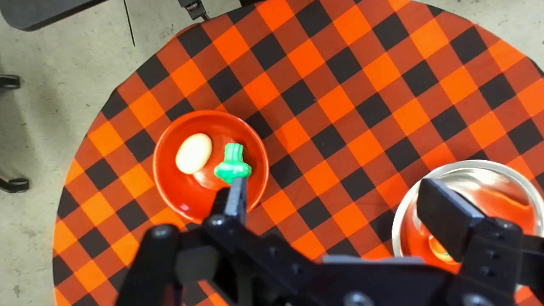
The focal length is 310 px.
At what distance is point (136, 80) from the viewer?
0.471m

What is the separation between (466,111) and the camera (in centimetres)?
46.0

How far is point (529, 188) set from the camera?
40.6 cm

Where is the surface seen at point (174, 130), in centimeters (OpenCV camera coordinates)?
(-13.4, -3.2, 42.7)

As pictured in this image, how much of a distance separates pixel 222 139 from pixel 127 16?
92.7 cm

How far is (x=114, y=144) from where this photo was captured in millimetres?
485

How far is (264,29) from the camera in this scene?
45.5 centimetres

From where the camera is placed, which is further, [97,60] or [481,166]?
[97,60]

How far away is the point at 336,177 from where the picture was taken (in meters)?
0.477

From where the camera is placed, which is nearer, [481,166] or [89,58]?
[481,166]

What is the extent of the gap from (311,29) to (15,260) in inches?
60.49

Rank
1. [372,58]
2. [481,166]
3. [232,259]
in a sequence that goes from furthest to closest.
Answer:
[372,58]
[481,166]
[232,259]

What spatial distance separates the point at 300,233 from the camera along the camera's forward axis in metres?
0.491

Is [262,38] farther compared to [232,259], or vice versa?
[262,38]

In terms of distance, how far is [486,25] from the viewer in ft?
3.649

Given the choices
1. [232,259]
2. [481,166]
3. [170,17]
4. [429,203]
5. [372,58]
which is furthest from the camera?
[170,17]

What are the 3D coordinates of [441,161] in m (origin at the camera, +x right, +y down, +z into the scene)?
(0.254, 0.011, 0.468)

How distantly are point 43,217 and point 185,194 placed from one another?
3.777 ft

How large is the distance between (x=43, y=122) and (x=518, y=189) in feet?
4.755

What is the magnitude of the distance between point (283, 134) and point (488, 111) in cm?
30.4

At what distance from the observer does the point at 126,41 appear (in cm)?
114.7

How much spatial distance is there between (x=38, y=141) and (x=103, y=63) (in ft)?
1.323

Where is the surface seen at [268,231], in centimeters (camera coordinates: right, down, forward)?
(-0.6, 12.3, 49.3)
